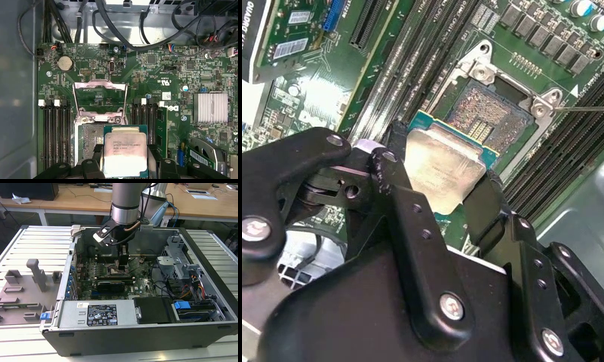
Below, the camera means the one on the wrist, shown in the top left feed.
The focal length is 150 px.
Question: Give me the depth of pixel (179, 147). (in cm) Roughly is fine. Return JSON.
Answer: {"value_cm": 22}

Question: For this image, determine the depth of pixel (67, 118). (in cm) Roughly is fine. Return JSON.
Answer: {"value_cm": 21}

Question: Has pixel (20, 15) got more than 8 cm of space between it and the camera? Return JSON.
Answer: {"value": true}

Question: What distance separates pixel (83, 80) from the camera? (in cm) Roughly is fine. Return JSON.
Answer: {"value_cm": 21}

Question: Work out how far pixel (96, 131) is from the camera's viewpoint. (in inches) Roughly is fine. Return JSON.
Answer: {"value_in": 8}

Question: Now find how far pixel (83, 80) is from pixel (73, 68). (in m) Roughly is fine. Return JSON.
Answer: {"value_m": 0.02}

